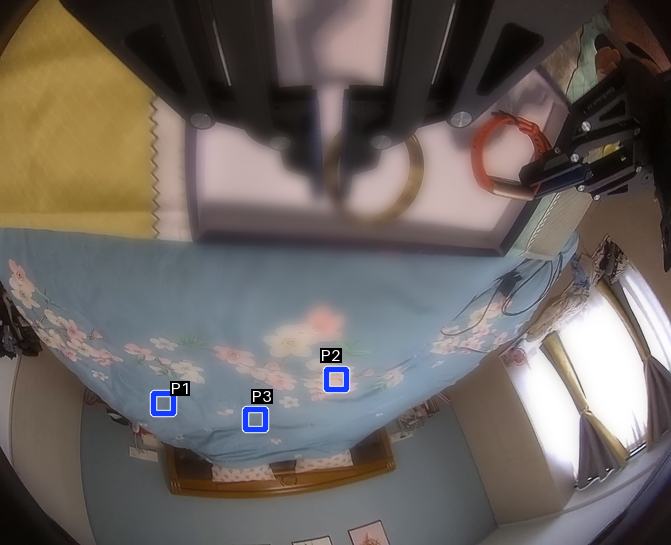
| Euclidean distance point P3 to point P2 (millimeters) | 531 |
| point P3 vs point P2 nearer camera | point P2 |
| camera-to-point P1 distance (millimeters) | 633 |
